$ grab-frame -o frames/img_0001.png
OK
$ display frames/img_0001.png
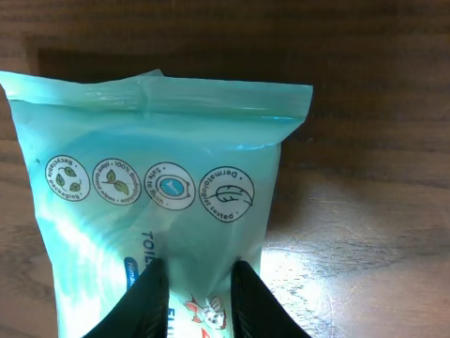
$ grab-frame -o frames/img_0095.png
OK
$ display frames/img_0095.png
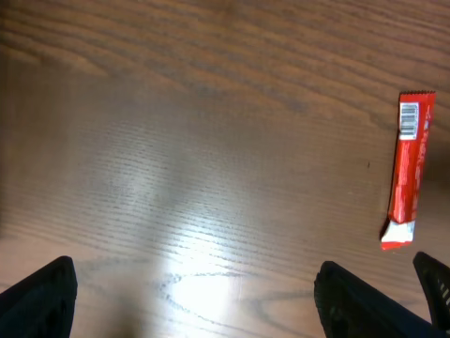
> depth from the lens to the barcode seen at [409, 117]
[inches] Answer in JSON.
{"result_in": 11}
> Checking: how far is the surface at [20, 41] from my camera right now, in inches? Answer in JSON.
{"result_in": 10}
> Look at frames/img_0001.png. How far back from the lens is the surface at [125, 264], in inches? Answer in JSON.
{"result_in": 4}
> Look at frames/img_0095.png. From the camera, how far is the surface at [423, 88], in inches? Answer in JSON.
{"result_in": 11}
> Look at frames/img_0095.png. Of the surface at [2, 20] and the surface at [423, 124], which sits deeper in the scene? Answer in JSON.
{"result": "surface at [423, 124]"}
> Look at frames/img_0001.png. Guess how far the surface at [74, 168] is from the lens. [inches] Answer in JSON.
{"result_in": 3}
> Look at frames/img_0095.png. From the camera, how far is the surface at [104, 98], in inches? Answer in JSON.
{"result_in": 11}
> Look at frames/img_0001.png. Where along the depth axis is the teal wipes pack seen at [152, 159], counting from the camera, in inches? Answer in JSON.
{"result_in": 3}
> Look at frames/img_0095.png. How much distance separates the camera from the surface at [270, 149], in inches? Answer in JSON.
{"result_in": 12}
